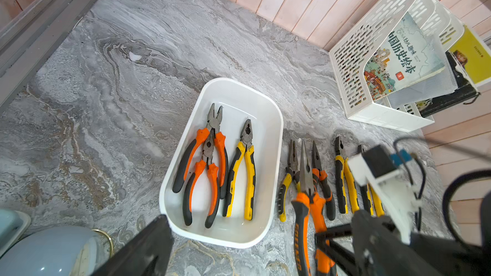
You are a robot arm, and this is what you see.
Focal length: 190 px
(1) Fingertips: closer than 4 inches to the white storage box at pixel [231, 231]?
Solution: no
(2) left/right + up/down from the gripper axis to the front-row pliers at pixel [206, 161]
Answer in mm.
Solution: left by 98 / down by 132
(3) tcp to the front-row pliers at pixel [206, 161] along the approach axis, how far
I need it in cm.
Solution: 19.8
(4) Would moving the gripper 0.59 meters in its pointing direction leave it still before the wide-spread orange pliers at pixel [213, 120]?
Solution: no
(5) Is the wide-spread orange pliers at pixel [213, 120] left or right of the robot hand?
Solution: left
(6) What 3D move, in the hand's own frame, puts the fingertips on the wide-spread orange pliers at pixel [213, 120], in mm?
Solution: left by 93 / down by 88 / forward by 256
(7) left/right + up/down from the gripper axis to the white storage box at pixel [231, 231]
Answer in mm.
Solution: left by 49 / down by 213
